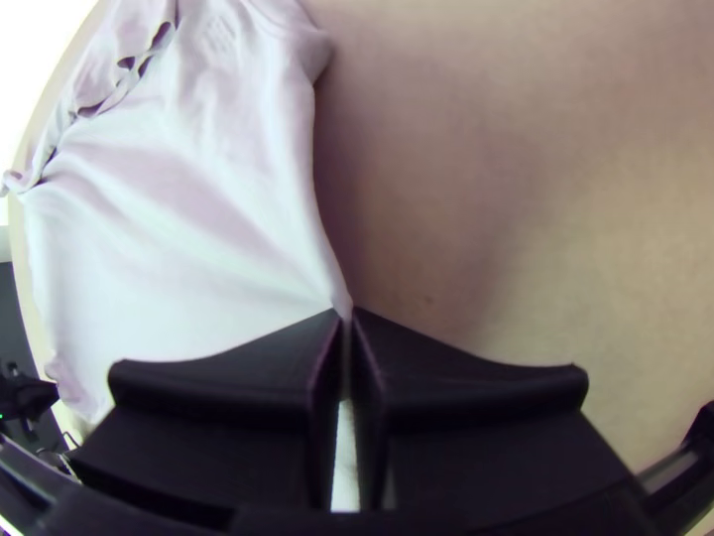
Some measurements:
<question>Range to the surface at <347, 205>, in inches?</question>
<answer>Close to 6.2 in.</answer>
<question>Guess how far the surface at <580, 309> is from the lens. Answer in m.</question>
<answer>It's 0.124 m away.</answer>
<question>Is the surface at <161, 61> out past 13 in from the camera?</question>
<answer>no</answer>
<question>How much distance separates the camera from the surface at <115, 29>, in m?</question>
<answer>Its depth is about 0.183 m.</answer>
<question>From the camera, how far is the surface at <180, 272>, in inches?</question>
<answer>It's about 7.6 in away.</answer>
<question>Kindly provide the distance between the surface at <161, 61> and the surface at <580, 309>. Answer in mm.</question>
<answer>286 mm</answer>
